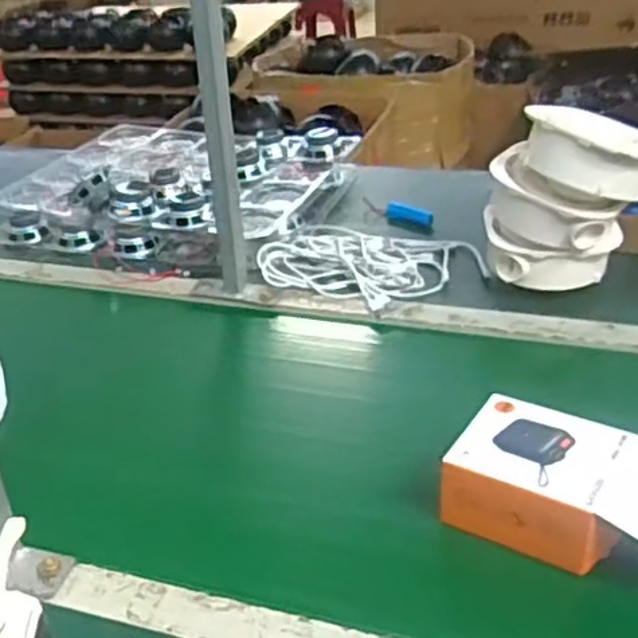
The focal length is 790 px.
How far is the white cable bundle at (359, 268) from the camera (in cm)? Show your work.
Edges: (258, 249), (489, 277)
Actual span ≈ 28.1 cm
Apparent span = √((489 − 258)² + (277 − 249)²) = 233 px
Distance from the camera = focal length × actual span / apparent span = 790 × 28.1 / 233 = 95.3 cm
